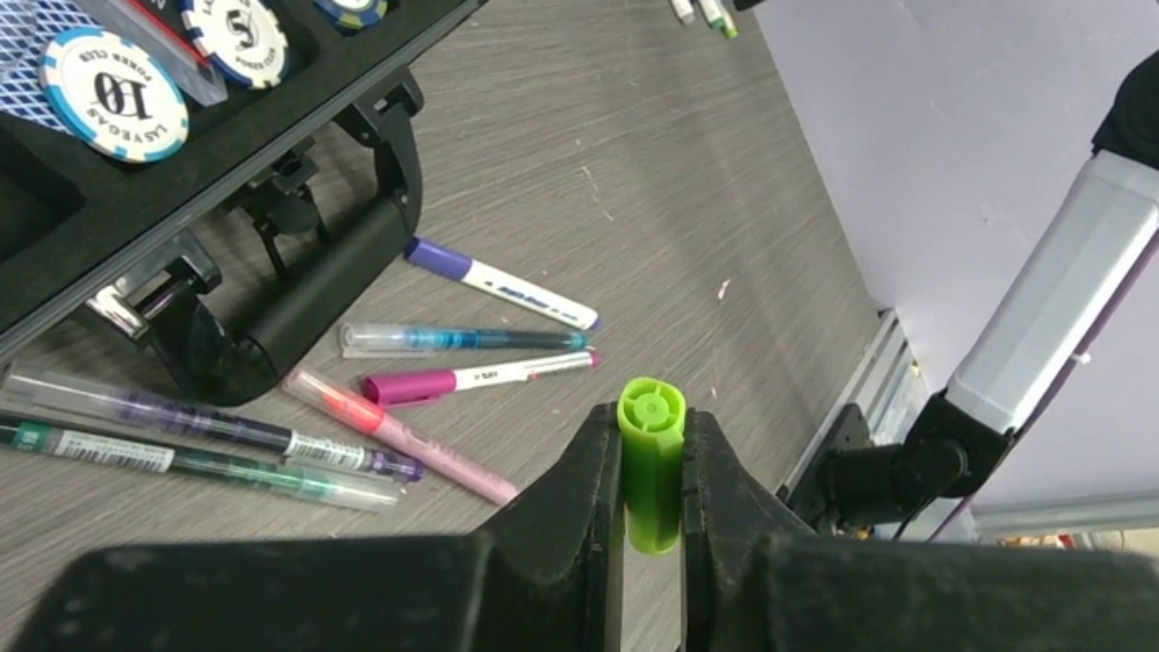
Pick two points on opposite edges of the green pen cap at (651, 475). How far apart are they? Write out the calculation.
Physical span: about 3.2 cm
Opposite edges: (651, 379), (651, 552)
Span in the image = 552 - 379 = 173 px
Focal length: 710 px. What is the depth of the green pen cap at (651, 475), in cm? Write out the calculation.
Distance from the camera = focal length * physical span / span in the image = 710 * 3.2 / 173 = 13.1 cm
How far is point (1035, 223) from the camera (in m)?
0.720
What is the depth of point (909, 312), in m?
0.825
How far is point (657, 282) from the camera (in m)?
0.484
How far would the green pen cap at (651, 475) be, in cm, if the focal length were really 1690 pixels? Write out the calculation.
Distance from the camera = focal length * physical span / span in the image = 1690 * 3.2 / 173 = 31.3 cm
